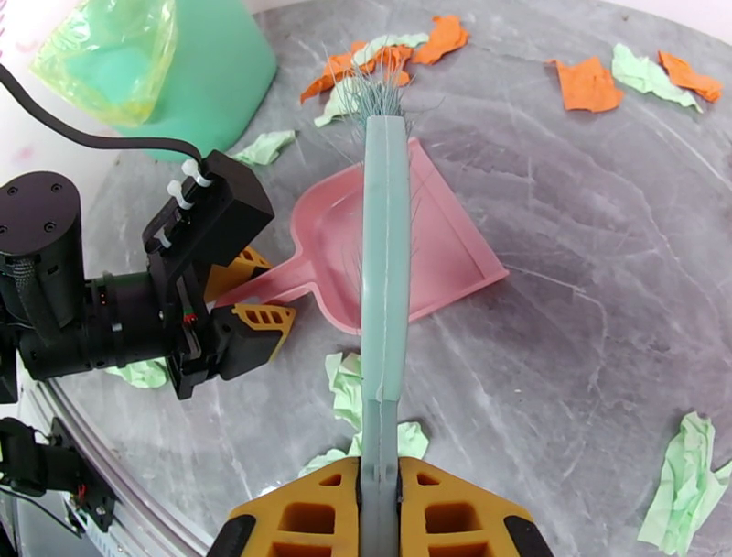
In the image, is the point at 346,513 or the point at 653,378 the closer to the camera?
the point at 346,513

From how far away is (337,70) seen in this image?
1.259 ft

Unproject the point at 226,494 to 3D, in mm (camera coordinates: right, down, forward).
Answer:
(-126, 180, 269)

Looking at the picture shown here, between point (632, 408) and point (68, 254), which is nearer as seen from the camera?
point (68, 254)

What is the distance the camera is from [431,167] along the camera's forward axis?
30.8cm

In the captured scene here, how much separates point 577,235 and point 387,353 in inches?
9.08

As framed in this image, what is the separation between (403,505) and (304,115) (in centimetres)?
39.8

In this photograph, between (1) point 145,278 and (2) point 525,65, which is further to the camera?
(2) point 525,65

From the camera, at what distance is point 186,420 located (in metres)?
0.306

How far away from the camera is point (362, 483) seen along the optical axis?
0.073m

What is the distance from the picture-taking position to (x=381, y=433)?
78mm

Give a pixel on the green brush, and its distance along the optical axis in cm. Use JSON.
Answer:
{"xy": [382, 275], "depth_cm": 7.5}

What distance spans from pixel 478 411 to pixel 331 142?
27.3 centimetres

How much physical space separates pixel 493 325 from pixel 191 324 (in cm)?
19.3

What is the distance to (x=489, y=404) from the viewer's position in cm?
23.5

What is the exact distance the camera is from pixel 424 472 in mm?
80

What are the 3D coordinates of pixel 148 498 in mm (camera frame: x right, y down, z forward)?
(-234, 225, 292)

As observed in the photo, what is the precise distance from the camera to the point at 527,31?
0.335 m
